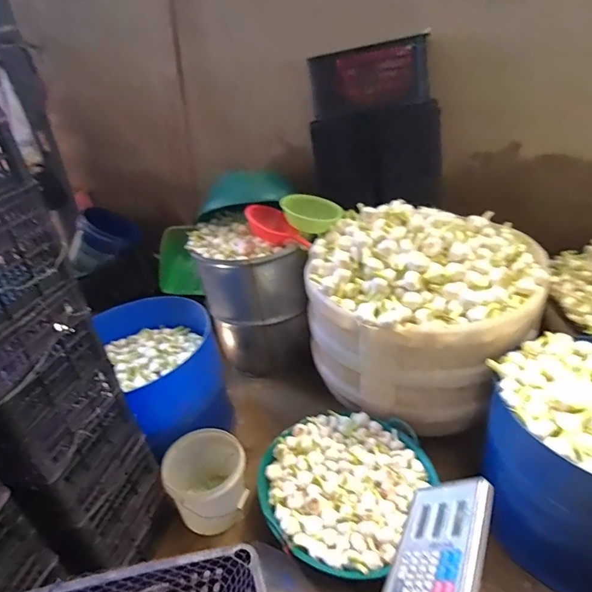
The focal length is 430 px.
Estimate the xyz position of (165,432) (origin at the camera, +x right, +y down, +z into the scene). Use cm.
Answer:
(-43.1, 45.3, 143.3)

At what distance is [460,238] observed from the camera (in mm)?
1474

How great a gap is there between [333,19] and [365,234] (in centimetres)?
141.8

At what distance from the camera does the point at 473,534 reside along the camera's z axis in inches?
25.24

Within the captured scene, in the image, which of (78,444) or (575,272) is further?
(575,272)

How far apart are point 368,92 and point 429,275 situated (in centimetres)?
76.5

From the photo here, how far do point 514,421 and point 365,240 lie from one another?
2.452 feet

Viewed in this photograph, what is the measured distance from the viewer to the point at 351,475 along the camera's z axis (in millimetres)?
1366

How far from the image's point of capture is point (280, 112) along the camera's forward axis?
2.52m

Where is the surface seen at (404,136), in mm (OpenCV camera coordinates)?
(401, -589, 1609)

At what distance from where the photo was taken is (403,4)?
206.2cm

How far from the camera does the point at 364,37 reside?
223.8 centimetres

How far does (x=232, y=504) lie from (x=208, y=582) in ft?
2.61

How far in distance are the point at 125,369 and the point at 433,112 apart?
1.54 metres

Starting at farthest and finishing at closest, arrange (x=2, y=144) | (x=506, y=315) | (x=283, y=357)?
(x=283, y=357), (x=506, y=315), (x=2, y=144)

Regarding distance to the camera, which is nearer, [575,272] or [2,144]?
[2,144]

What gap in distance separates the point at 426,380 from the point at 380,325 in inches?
10.77

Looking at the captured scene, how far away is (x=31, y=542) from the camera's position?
3.241 feet

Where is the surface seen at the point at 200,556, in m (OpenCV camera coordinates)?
(-0.127, 0.349, 0.579)

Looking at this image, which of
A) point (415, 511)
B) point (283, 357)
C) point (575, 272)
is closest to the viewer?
point (415, 511)

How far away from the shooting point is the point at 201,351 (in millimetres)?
1530

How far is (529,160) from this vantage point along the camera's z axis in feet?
6.50

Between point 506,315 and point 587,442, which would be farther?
point 506,315
